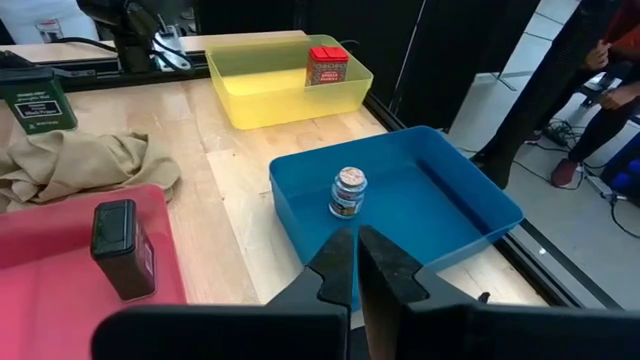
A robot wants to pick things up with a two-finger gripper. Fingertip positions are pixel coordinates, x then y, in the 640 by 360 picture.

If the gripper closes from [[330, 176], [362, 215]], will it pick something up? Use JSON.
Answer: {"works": true}

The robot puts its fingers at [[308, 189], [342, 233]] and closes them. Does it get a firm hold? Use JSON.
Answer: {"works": false, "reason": "misses"}

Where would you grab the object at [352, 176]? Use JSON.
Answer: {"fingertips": [[323, 188], [370, 202]]}

